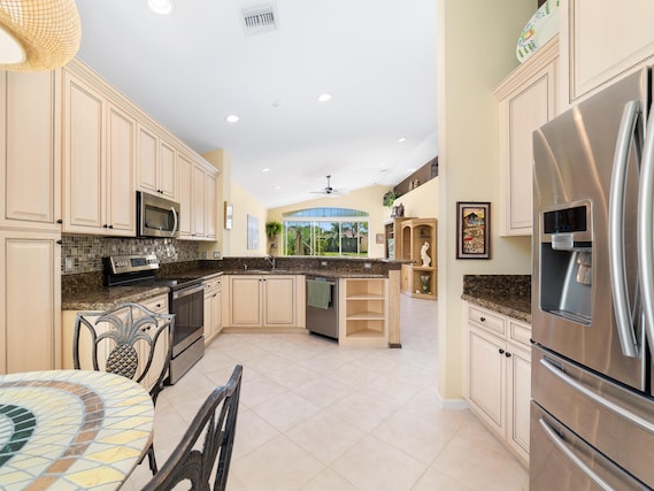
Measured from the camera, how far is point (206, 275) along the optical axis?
3.35m

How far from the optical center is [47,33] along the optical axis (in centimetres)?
82

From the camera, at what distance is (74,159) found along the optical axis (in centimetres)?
178

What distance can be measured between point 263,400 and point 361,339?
1595mm

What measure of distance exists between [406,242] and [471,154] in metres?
5.75

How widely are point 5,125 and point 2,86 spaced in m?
0.19

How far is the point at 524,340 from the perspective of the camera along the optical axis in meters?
1.53

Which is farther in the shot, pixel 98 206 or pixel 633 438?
pixel 98 206

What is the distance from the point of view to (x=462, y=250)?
213 centimetres

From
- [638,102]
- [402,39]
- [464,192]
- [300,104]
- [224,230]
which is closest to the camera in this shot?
[638,102]

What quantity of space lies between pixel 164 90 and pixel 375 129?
3250mm

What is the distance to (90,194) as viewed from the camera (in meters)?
1.91

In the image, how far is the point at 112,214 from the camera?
2.14 metres

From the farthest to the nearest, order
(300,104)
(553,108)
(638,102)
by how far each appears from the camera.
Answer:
(300,104) → (553,108) → (638,102)

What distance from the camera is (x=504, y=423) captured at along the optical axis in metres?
1.69

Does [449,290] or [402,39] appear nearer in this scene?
[449,290]

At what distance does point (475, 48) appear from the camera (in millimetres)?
2150

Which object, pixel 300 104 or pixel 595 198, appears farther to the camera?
pixel 300 104

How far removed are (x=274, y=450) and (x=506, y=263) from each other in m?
2.04

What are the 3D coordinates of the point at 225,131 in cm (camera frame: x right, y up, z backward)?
(-135, 151, -364)

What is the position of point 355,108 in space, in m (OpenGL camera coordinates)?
(0.37, 1.84, -3.77)

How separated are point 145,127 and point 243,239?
5.12 metres

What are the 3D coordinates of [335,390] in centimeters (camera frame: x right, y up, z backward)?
(6, -125, -241)
